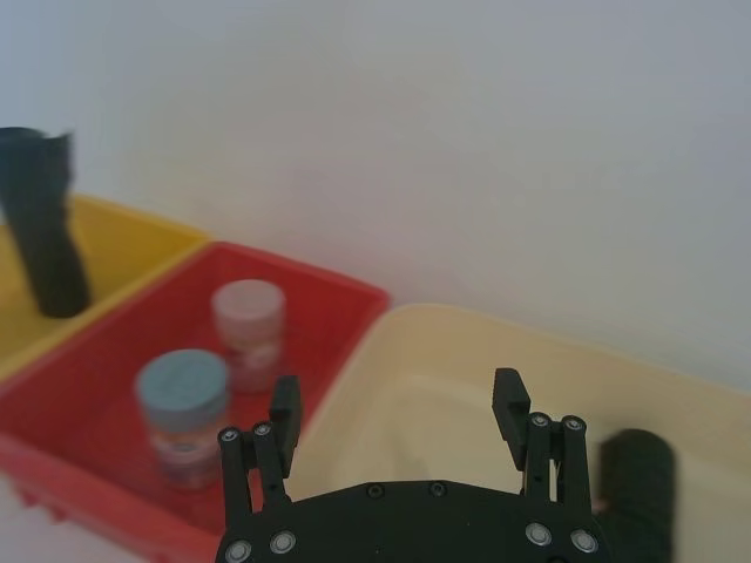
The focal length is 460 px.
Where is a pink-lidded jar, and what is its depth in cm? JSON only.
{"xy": [249, 305], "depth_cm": 34.1}
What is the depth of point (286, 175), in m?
0.43
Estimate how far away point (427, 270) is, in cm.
43.7
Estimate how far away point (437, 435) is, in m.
0.36
